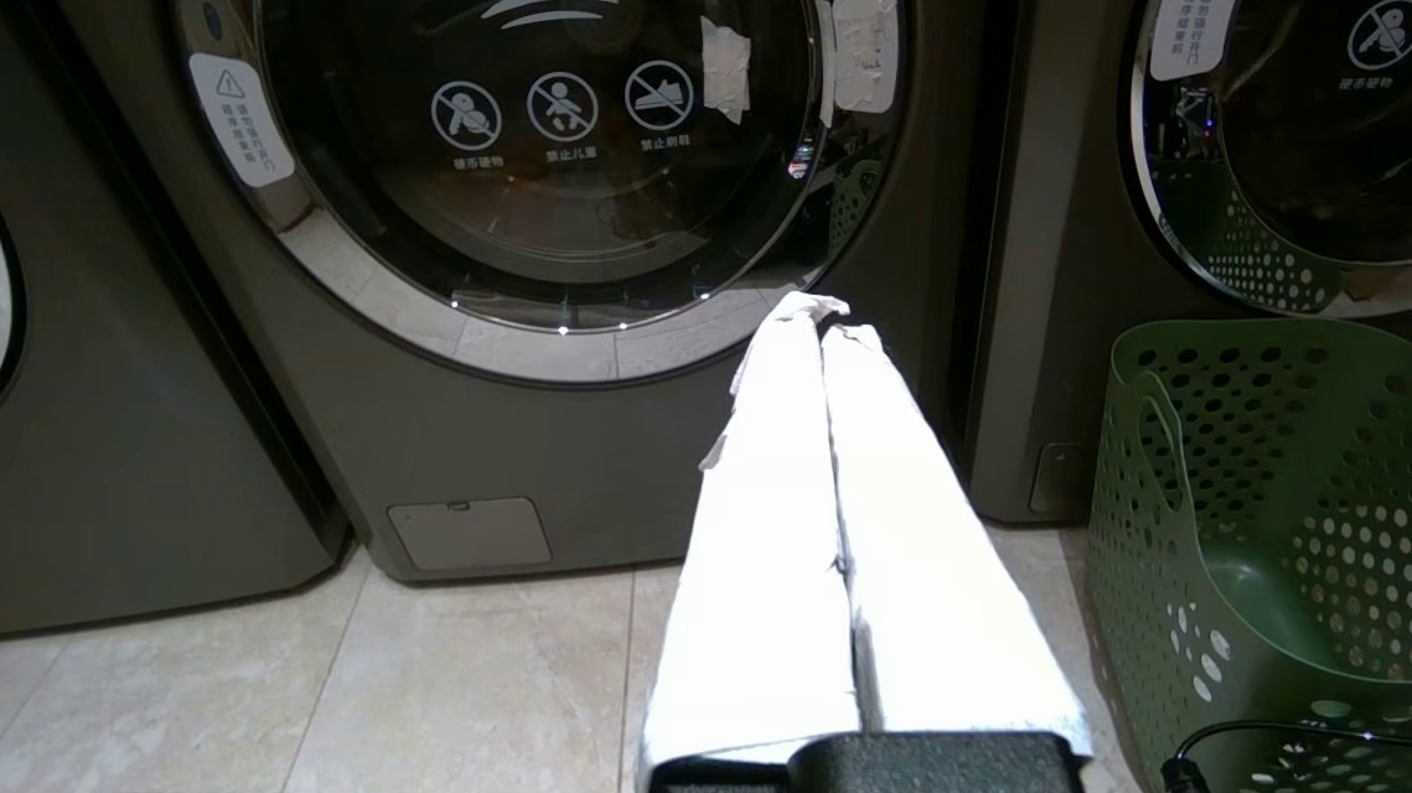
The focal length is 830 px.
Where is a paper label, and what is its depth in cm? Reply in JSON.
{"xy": [868, 25], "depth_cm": 61.2}
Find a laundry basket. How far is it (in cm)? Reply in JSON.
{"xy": [1314, 530], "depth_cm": 83.0}
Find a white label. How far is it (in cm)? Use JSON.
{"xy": [228, 84], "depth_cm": 58.0}
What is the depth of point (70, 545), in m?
0.874
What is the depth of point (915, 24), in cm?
62.3
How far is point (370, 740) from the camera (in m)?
0.824
